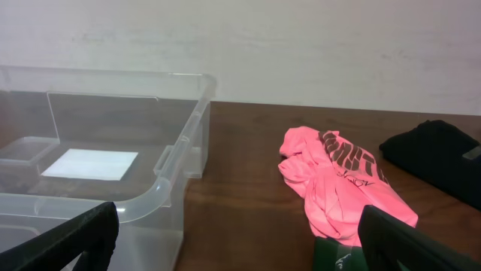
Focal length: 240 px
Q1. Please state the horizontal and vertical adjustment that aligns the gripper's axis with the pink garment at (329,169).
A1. The gripper should go 12.2 cm to the right and 10.8 cm down.

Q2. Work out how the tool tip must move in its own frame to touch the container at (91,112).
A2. The hand-frame displacement from the fingertips to the container at (91,112) is 25.0 cm to the left, 6.5 cm down and 31.3 cm forward.

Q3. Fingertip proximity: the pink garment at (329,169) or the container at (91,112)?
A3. The answer is the pink garment.

